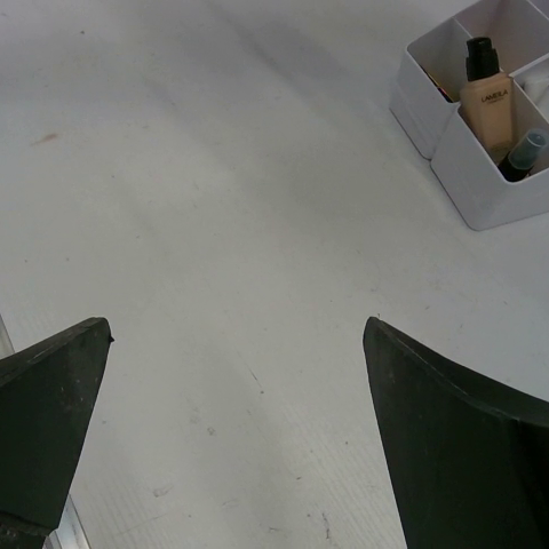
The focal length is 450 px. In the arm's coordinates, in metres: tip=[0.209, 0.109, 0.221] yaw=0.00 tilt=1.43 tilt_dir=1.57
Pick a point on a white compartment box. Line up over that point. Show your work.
White compartment box: pixel (536, 45)
Where the gripper would land: (240, 449)
Gap right in the picture ~ 0.266 m
Gap up in the picture ~ 0.332 m
Picture right, in the arm's axes = (cos(yaw), sin(yaw)) = (cos(0.00), sin(0.00)) = (1.000, 0.000)
Picture up, in the arm's axes = (-sin(yaw), cos(yaw)) = (0.000, 1.000)
Move = gap right * picture right + gap up * picture up = 0.266 * (1.000, 0.000) + 0.332 * (0.000, 1.000) = (0.266, 0.332) m
Goal = tip + move = (0.209, 0.109) + (0.266, 0.332) = (0.475, 0.441) m
Distance to move = sqrt(0.266**2 + 0.332**2) = 0.425 m
Lined up before moving (within 0.02 m)? 0.425 >= 0.02, so no
